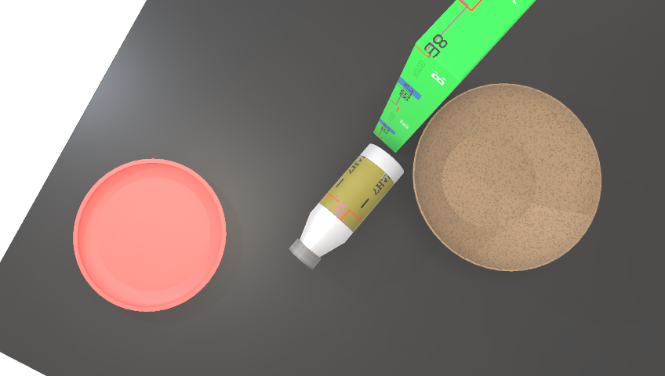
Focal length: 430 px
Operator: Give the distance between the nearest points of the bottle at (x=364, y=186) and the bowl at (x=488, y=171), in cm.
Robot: about 1 cm
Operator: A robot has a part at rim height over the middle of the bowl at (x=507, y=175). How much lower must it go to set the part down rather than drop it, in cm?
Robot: about 4 cm
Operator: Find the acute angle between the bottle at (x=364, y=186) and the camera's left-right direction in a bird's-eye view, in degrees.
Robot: about 49°
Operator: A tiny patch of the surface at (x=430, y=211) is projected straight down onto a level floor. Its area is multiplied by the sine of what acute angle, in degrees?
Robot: about 42°
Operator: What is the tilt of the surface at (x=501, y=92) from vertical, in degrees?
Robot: about 25°
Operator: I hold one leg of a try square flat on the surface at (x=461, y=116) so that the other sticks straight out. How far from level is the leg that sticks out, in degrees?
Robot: about 46°
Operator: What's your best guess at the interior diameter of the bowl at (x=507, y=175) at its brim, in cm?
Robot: about 17 cm
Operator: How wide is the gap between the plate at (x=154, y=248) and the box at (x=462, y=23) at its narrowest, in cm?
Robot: about 17 cm
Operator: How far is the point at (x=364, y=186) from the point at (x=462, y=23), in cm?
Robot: about 19 cm
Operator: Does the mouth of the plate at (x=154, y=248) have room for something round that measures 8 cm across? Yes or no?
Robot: yes
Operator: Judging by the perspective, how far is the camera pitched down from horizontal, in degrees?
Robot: about 85°
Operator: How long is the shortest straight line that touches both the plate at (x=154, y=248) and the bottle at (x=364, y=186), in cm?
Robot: about 6 cm
